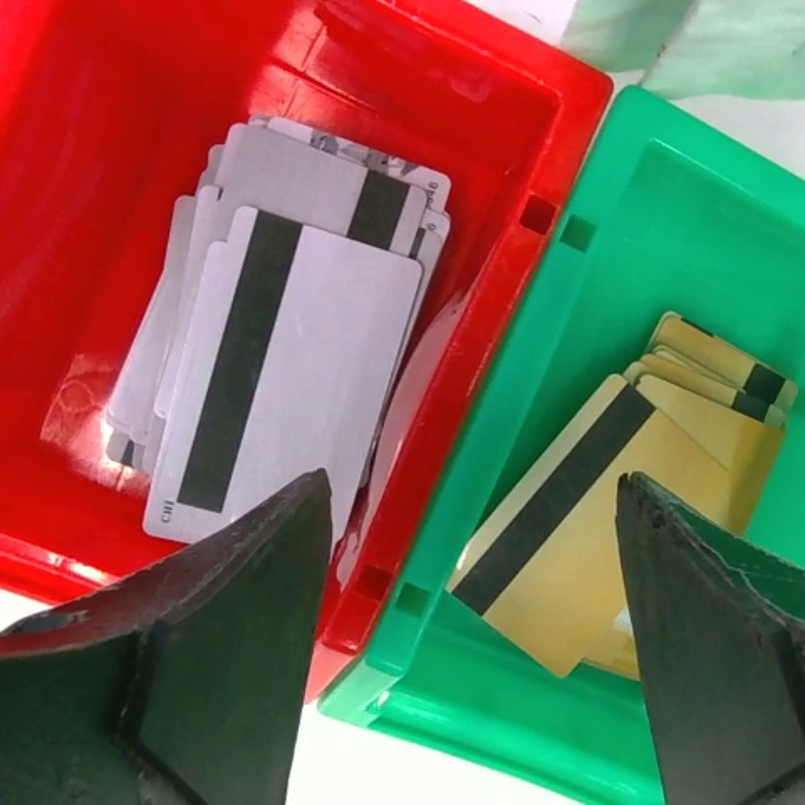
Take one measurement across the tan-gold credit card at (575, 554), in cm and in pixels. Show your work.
True span ≈ 8.7 cm
Edge pixels: (505, 637), (683, 429)
Span in the image = sqrt((683 - 505)^2 + (637 - 429)^2) = 274 px
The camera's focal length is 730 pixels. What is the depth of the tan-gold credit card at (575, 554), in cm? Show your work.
Distance = focal length * true span / span in the image = 730 * 8.7 / 274 = 23.2 cm
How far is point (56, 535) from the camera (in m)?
0.191
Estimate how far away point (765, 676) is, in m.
0.072
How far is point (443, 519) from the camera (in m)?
0.161
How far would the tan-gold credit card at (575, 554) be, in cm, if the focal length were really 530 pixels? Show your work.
Distance = focal length * true span / span in the image = 530 * 8.7 / 274 = 16.8 cm
